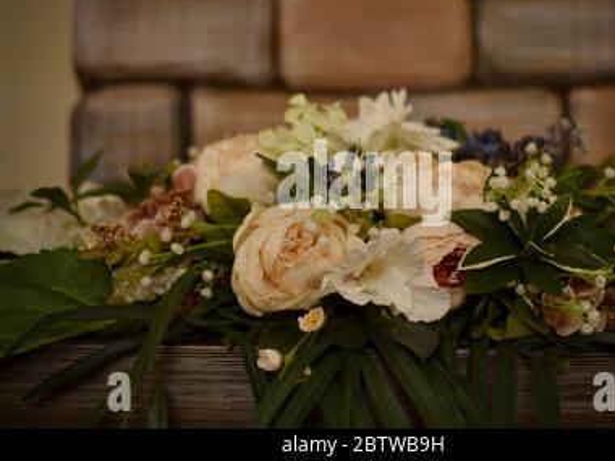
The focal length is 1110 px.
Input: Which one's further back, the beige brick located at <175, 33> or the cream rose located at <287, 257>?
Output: beige brick
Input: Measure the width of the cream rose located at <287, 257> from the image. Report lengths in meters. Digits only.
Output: 0.097
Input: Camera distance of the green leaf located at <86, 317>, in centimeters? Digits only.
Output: 84.1
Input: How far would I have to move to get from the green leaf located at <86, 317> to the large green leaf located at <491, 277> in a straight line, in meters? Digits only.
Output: 0.307
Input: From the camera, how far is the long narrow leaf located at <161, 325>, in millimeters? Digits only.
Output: 813
